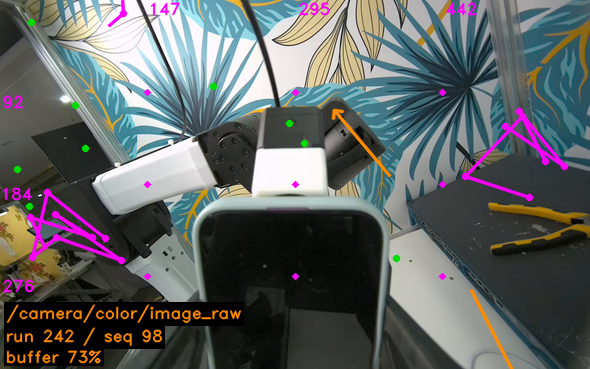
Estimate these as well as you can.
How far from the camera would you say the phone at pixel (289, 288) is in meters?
Looking through the camera, the phone at pixel (289, 288) is about 0.08 m away.
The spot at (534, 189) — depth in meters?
Along the camera's viewing axis, the spot at (534, 189) is 0.42 m out.
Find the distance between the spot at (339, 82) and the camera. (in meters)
The spot at (339, 82) is at a depth of 0.53 m.
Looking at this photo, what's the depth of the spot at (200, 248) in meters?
The photo places the spot at (200, 248) at a depth of 0.08 m.
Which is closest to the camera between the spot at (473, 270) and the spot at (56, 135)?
Between the spot at (473, 270) and the spot at (56, 135), the one more in the foreground is the spot at (473, 270).
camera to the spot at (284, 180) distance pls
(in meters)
In camera coordinates, the spot at (284, 180) has a depth of 0.08 m.
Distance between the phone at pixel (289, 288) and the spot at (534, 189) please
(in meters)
The phone at pixel (289, 288) and the spot at (534, 189) sit about 0.61 m from each other.
